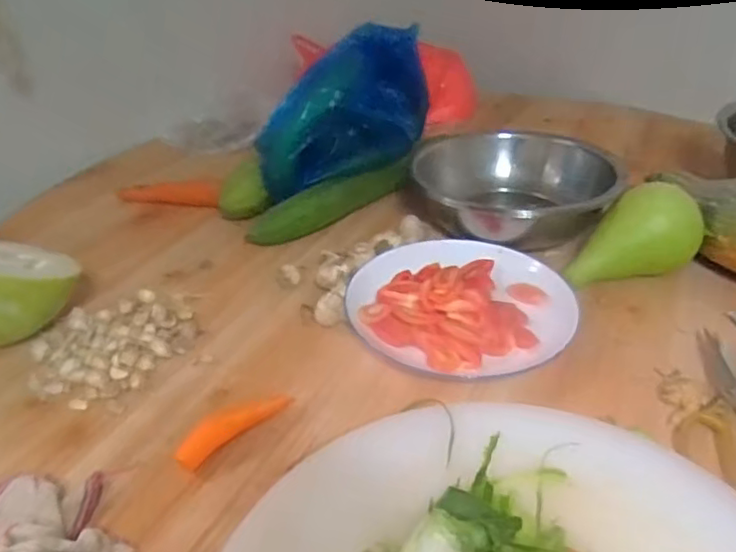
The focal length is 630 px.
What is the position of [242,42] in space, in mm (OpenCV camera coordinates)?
(-235, -436, 1177)

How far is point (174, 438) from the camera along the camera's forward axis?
1.864 feet

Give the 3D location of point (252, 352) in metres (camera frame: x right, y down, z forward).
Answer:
(-0.122, 0.081, 0.665)

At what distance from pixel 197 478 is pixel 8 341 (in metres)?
0.283

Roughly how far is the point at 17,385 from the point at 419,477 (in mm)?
406

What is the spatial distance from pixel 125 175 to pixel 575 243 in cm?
79.6

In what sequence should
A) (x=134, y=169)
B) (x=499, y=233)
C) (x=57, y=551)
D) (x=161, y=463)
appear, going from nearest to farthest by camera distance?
(x=57, y=551)
(x=161, y=463)
(x=499, y=233)
(x=134, y=169)

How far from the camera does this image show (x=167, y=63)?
1.132 metres

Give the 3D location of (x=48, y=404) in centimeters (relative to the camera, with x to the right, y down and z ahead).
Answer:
(-30.4, 12.2, 59.9)

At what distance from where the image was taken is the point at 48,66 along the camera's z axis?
3.351 ft

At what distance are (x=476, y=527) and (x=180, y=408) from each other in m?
0.308

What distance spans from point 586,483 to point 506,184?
1.679ft

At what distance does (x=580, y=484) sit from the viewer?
1.587 ft

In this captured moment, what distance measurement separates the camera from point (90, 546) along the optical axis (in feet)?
1.488

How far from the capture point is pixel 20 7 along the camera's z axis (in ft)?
3.124

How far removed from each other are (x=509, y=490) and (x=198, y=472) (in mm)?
258

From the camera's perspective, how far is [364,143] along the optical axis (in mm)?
909

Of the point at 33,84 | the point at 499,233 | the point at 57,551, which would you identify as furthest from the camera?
the point at 33,84

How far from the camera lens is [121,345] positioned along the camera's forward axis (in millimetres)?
656

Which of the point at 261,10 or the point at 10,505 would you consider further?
the point at 261,10

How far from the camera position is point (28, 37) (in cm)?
97.5

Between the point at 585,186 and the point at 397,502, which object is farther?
the point at 585,186

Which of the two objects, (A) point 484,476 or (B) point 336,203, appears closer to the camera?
(A) point 484,476
